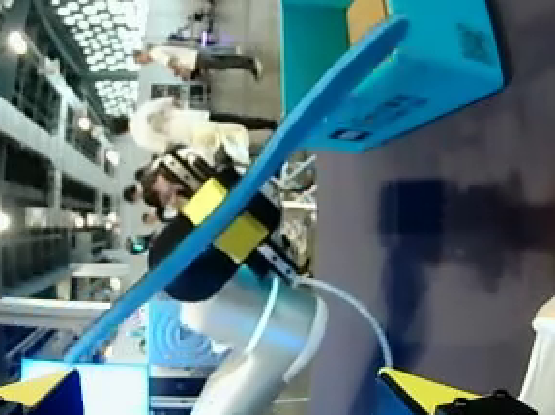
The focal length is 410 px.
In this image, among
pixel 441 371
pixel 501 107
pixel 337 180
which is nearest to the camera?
pixel 501 107

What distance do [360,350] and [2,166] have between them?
707.6 cm

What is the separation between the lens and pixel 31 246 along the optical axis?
21.896 ft

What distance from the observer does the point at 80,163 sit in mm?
7205

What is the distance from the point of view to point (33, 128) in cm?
637.3

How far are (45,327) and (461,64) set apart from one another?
689.1 centimetres

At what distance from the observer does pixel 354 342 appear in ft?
2.303

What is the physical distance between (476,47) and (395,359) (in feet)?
1.462

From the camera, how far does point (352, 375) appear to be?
0.697 metres

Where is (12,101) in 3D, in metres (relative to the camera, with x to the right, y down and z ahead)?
(-4.534, -1.934, 5.832)

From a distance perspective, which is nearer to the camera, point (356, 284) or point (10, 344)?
point (356, 284)

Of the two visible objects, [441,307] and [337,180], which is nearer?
[441,307]

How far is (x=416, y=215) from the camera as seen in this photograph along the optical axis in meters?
0.546

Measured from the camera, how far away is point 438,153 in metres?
0.497

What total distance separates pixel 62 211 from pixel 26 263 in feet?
4.106

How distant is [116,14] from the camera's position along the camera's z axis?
6473mm

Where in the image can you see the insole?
[262,168]

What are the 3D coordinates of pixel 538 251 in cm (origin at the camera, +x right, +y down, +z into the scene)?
(25.2, 3.8, 33.2)
